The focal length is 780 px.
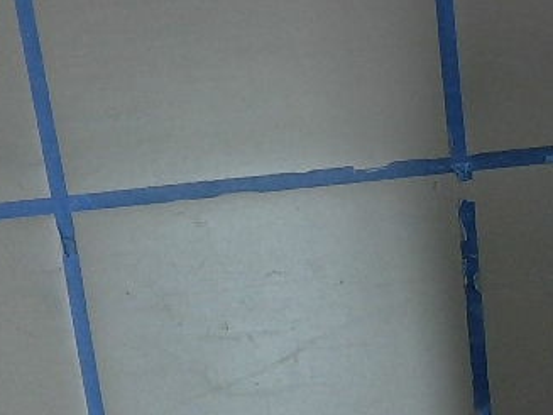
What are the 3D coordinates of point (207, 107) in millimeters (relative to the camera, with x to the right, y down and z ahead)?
(-40, -58, 463)

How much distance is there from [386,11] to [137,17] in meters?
0.142

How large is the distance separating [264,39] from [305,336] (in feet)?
0.588

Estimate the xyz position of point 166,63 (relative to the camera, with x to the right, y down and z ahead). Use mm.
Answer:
(-63, -83, 461)

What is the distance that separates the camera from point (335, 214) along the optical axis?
46.5 centimetres

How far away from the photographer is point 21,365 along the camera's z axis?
1.667 ft

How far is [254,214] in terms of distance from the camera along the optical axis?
18.55 inches

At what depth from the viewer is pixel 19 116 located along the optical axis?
1.567 ft

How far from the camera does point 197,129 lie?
1.528 ft

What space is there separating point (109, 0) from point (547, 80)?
0.255 metres

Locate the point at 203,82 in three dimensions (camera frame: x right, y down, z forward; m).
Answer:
(-0.042, -0.073, 0.460)

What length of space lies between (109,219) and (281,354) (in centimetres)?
13.3

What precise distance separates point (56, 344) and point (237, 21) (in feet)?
0.748

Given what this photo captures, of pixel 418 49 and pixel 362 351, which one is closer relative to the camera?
pixel 418 49

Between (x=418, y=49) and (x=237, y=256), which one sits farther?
(x=237, y=256)

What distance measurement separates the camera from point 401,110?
44.9 cm

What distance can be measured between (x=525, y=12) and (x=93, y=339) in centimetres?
32.4

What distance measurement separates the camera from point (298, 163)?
1.516 ft

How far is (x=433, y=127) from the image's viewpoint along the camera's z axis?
44.8cm

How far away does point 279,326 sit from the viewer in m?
0.482
